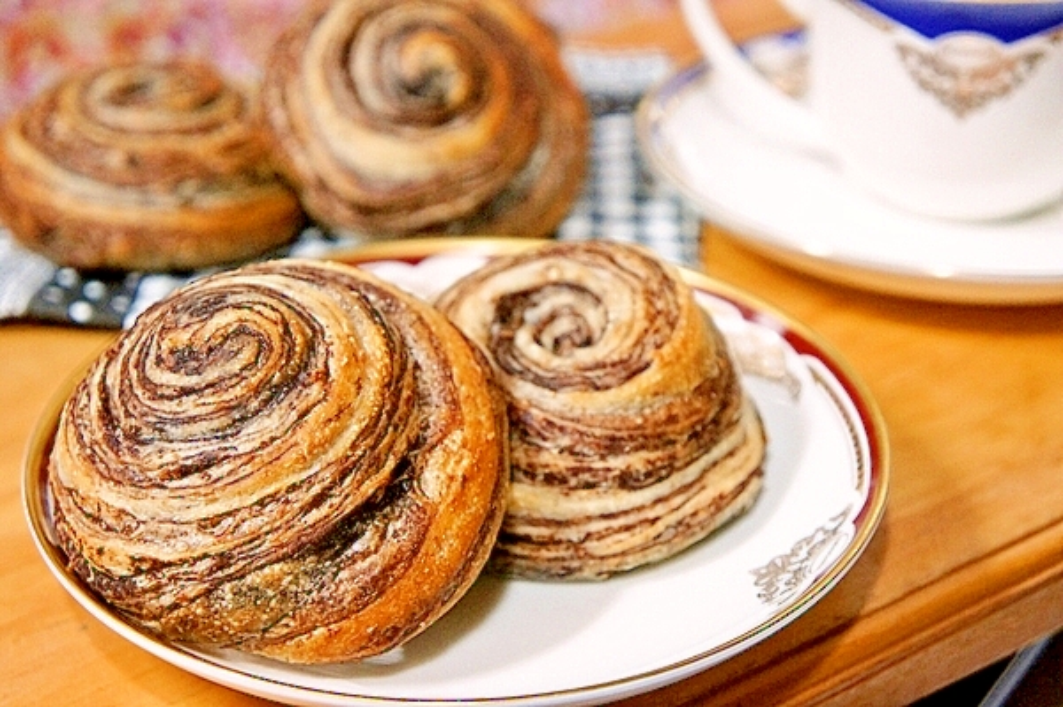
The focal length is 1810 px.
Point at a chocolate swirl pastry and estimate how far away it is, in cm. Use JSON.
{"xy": [282, 466], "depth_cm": 34.8}
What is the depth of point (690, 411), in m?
0.396
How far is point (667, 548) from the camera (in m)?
0.391
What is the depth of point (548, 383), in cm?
39.4
